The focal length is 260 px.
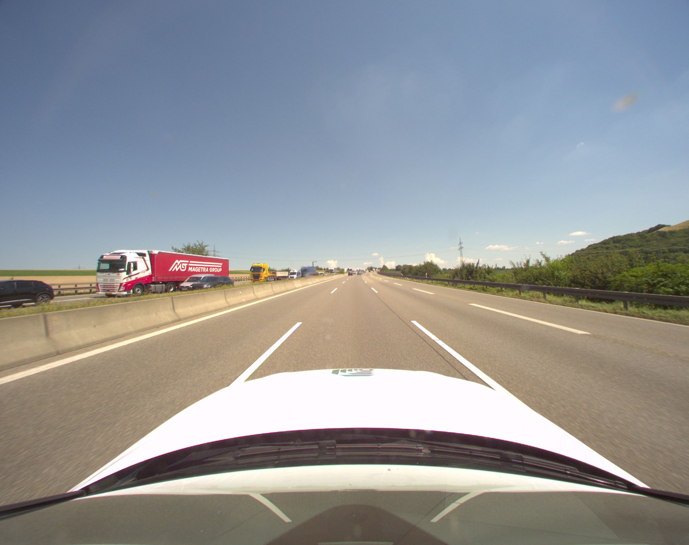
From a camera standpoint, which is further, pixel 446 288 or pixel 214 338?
pixel 446 288

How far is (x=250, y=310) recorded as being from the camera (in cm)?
1093

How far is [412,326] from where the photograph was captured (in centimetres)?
737

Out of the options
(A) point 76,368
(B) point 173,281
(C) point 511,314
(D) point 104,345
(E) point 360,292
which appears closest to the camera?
(A) point 76,368

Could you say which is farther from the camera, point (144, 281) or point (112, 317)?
point (144, 281)

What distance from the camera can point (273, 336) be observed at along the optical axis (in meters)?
6.38

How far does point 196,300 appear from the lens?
32.6ft

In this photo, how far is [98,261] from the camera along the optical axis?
20.3 metres

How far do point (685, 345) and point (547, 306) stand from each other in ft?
20.2

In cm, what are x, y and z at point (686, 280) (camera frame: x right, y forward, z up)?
(1321, 1009, -36)

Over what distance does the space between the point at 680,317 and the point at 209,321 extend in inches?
571

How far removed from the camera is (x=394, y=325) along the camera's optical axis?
292 inches

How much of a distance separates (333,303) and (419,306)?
419 cm

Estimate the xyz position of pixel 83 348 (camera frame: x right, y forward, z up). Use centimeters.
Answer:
(-560, 544, -162)

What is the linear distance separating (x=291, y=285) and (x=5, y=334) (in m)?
20.6

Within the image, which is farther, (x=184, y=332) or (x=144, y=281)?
(x=144, y=281)

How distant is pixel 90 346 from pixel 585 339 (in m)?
10.9

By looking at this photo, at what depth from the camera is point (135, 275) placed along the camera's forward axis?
2135cm

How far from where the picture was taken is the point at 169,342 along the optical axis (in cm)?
597

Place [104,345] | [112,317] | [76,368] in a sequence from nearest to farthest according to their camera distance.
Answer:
[76,368], [104,345], [112,317]

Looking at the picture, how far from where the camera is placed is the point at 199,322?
8444mm

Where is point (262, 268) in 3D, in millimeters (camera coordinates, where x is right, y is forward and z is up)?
(-17383, 51717, 591)

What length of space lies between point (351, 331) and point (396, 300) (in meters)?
8.09
